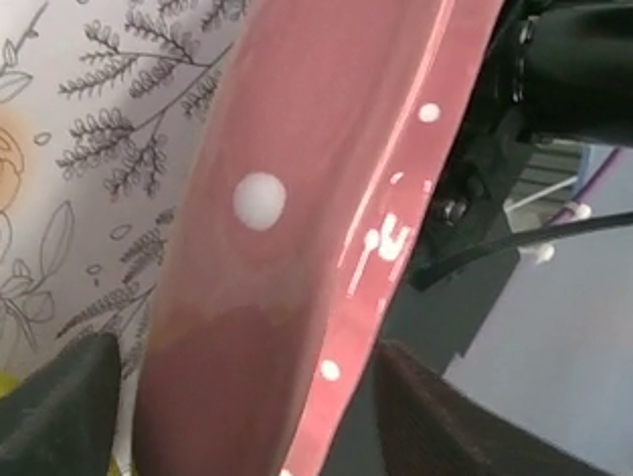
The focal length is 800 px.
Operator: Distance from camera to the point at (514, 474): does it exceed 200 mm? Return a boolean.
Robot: false
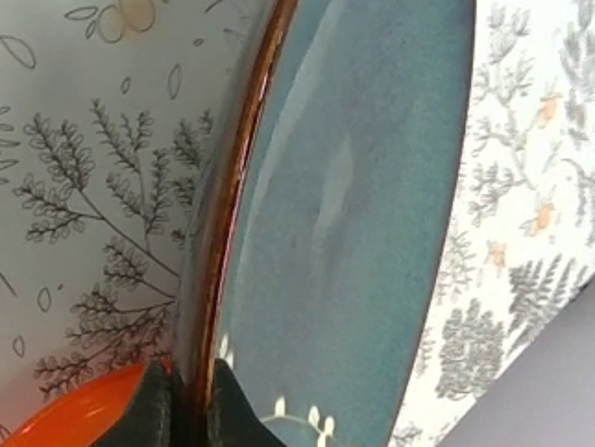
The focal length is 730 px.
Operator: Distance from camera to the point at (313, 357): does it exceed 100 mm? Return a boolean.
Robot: true
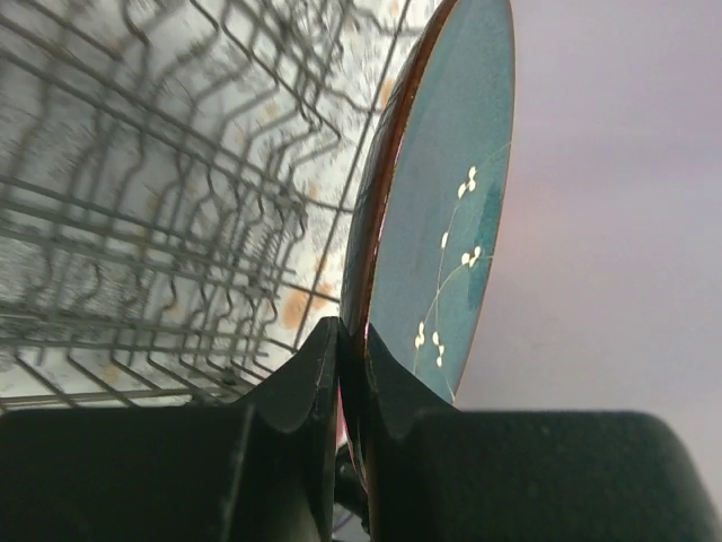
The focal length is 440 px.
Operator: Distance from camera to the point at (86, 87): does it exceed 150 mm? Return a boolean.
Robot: true
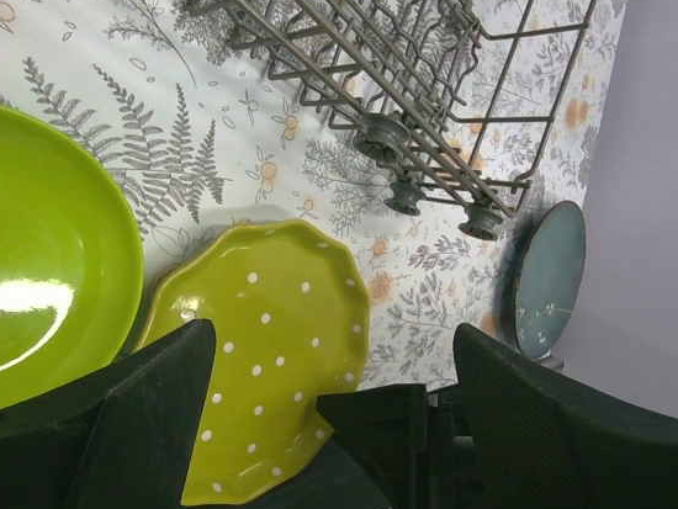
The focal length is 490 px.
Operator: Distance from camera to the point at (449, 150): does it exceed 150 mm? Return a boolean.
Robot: true
